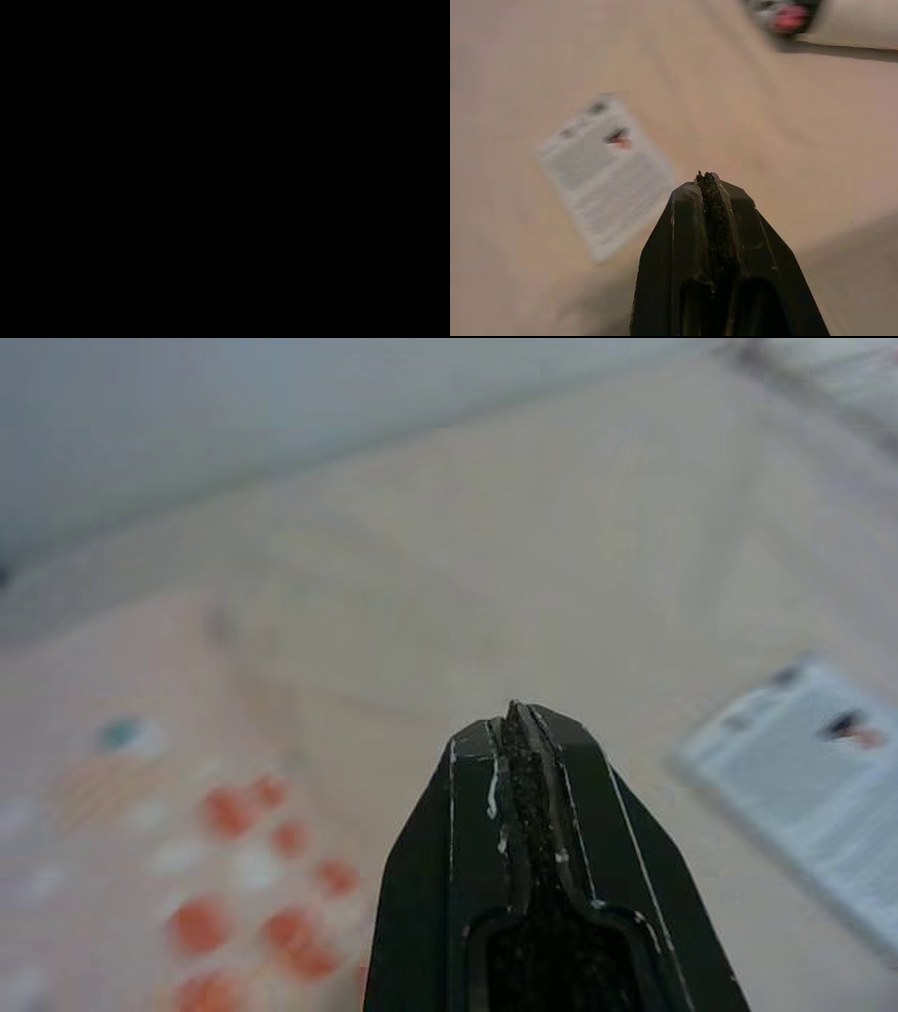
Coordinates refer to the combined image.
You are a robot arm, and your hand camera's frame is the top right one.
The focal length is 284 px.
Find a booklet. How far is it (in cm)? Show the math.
Pixel: (604, 172)
Endpoints: (567, 207), (650, 139)
Size in the image = √((650 - 567)² + (207 - 139)²) = 107 px
Real size ≈ 12.2 cm
Depth = focal length × real size / size in the image = 284 × 12.2 / 107 = 32.4 cm
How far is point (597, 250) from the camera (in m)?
0.296
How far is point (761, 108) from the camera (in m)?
0.348
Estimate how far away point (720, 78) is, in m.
0.375
